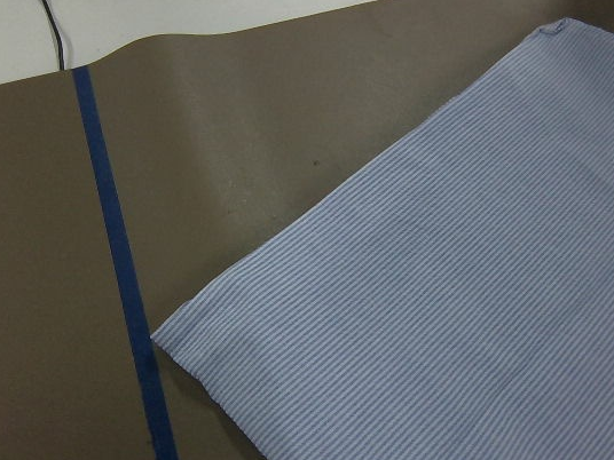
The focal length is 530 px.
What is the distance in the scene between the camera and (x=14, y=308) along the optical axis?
275 mm

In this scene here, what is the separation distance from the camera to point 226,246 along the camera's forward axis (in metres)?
0.29

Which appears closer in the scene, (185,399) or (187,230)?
(185,399)

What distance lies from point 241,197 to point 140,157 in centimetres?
6.6

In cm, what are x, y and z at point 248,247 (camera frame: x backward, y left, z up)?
(-29.4, 3.2, -1.0)

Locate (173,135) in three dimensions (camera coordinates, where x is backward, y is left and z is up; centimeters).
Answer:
(-32.4, 8.0, 5.7)

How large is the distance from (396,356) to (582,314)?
105 millimetres

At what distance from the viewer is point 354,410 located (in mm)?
254

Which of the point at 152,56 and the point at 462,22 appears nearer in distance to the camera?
the point at 152,56

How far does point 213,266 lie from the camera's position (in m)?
0.29

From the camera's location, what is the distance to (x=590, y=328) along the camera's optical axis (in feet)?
0.91

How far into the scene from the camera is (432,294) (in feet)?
0.92

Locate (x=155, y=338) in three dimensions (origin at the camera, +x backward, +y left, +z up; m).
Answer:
(-0.262, 0.074, -0.053)

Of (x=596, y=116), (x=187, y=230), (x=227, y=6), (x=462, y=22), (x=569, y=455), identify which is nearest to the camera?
(x=569, y=455)

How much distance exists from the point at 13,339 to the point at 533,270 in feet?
0.90

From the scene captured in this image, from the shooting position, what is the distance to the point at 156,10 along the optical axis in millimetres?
513

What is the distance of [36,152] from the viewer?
0.32 metres

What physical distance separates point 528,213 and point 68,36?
1.412 ft

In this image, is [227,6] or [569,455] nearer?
[569,455]

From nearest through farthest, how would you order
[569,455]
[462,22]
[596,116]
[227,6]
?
[569,455] < [596,116] < [462,22] < [227,6]

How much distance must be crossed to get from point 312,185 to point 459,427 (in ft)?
0.50

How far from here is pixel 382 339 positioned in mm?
270

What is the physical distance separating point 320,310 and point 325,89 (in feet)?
0.49
